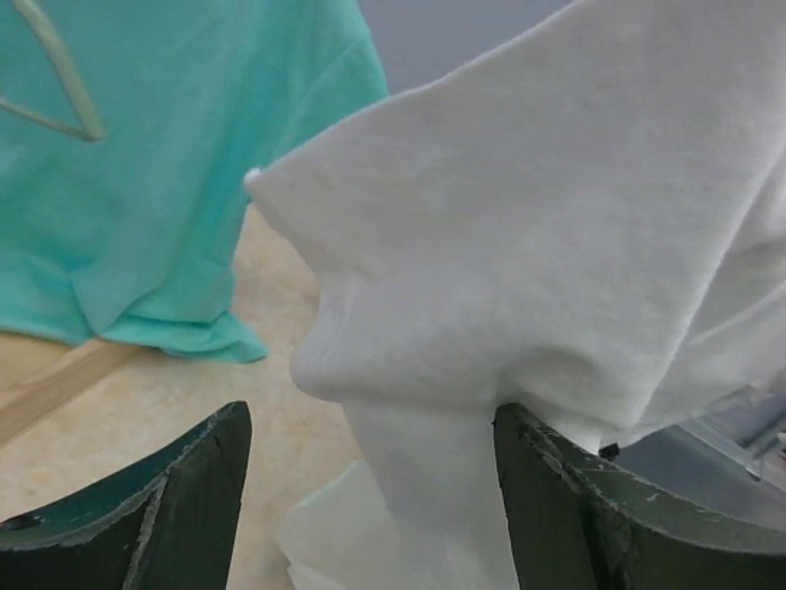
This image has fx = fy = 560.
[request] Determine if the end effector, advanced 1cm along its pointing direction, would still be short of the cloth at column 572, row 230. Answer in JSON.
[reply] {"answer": true}
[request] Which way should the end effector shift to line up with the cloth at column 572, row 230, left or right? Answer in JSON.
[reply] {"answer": "right"}
